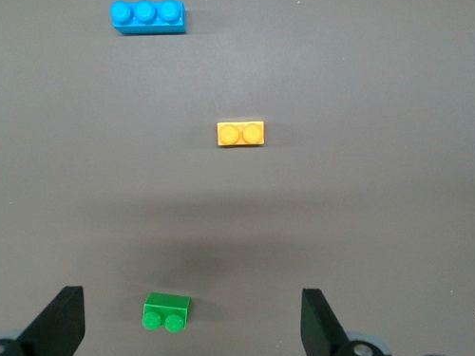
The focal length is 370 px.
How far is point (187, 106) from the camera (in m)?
0.53
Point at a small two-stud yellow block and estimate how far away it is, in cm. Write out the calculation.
Location: (243, 133)
Edges: (217, 134), (263, 132)
Size in pixels = √((263 − 217)² + (134 − 132)²) = 46 px
Physical size ≈ 6.1 cm
Distance = focal length × physical size ÷ size in pixels = 370 × 6.1 ÷ 46 = 49.1 cm
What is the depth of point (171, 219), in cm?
55.0
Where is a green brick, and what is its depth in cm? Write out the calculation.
Location: (164, 309)
Edges: (144, 310), (187, 315)
Size in pixels = √((187 − 144)² + (315 − 310)²) = 43 px
Physical size ≈ 6.2 cm
Distance = focal length × physical size ÷ size in pixels = 370 × 6.2 ÷ 43 = 53.3 cm
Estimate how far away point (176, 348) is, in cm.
57.2
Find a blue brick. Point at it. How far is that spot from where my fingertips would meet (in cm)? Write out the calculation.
Where the fingertips would meet: pixel (194, 296), depth ≈ 16.4 cm
Blue brick: pixel (143, 17), depth ≈ 47.8 cm
Forward = object depth − fingertip depth = 47.8 − 16.4 = 31.4 cm
Right of the fingertips ≈ -8.6 cm
Down from the fingertips ≈ -24.4 cm
Distance = √(forward² + right² + down²) = √(31.4² + (-8.6)² + (-24.4)²) = 40.7 cm
